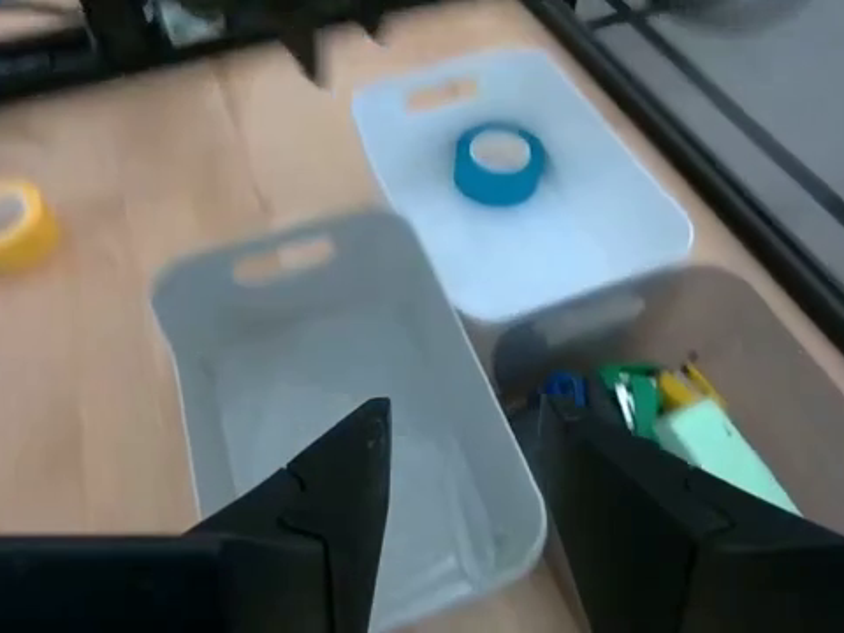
Question: Right or left: which way to slide the gripper toward the white bin at pixel column 600, row 229?
Answer: Right

Question: Determine whether the brown bin at pixel column 829, row 405 is within 300mm of the end-effector fingertips. (Y/N)
Answer: Y

Question: Left/right offset of the blue roll at pixel column 500, row 162 with respect to the end effector? Roughly is fine.
Answer: Right: 52mm

Question: What is the vertical displacement of the blue roll at pixel column 500, row 162 from the gripper axis in the tool frame? Roughly is fine.
Answer: Up: 20mm

Question: Looking down the gripper's axis, how far ahead of the tips is the white bin at pixel column 600, row 229? Roughly is fine.
Answer: ~274mm

Question: Would the gripper still be short of the blue roll at pixel column 500, row 162 after advancing 500mm in the direction it points? (Y/N)
Answer: N

